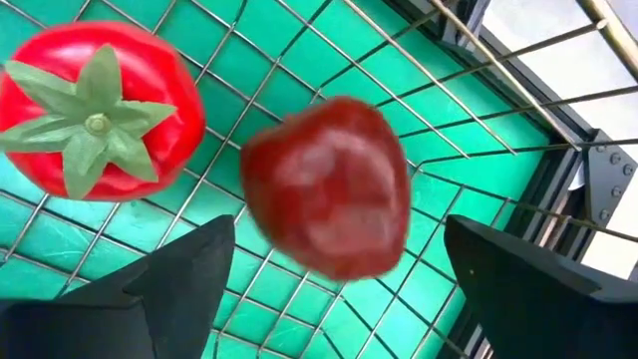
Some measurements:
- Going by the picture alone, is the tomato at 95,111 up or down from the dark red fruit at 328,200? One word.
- up
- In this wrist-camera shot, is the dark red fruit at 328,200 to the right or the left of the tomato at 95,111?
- right
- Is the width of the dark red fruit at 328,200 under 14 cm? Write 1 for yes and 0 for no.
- 1
